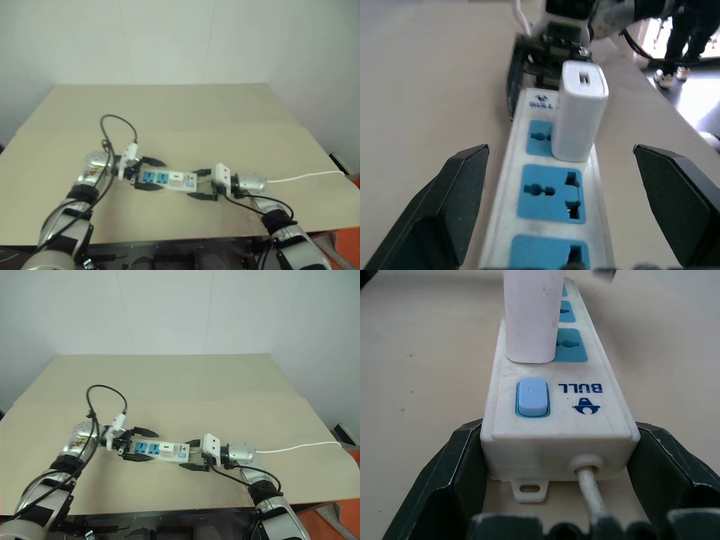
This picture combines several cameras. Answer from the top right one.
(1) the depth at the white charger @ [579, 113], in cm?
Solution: 11.3
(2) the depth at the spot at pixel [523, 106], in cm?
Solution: 16.9
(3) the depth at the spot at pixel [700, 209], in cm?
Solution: 6.2
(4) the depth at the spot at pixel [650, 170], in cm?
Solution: 9.0
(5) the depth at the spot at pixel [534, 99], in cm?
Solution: 17.8
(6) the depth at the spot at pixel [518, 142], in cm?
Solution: 14.1
